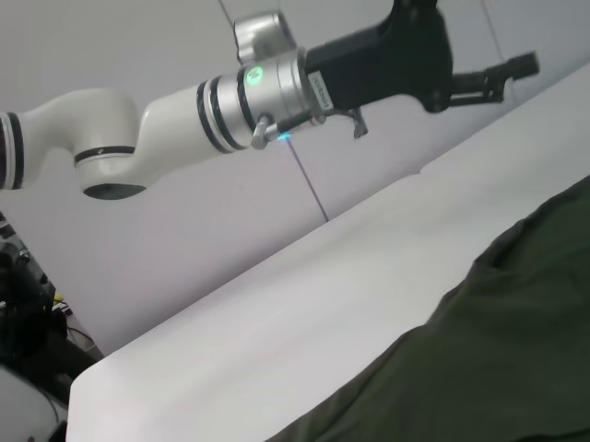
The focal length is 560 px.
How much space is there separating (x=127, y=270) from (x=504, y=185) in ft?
1.755

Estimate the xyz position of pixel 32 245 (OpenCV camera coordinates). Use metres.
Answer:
(-0.367, 0.030, 0.774)

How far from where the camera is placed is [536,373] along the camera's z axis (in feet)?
1.311

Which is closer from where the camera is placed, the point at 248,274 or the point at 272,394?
the point at 272,394

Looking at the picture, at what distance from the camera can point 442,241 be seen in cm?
64.6

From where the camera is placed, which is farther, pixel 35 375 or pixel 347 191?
pixel 35 375

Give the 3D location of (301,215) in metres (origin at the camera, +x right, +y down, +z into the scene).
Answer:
(0.003, -0.013, 0.891)

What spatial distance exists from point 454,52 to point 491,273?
50.9 cm

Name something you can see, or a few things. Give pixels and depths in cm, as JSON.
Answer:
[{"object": "pale wall", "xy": [111, 55], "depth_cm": 74.5}]

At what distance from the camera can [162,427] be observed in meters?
0.572

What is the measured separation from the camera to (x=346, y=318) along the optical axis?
0.593 metres

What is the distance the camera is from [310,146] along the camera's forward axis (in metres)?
0.870

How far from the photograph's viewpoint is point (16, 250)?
4.666 feet

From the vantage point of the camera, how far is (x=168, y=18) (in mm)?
759

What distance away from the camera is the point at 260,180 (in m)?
0.856

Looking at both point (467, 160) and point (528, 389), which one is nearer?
point (528, 389)

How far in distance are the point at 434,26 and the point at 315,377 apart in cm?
32.1

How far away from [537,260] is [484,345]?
0.406 ft
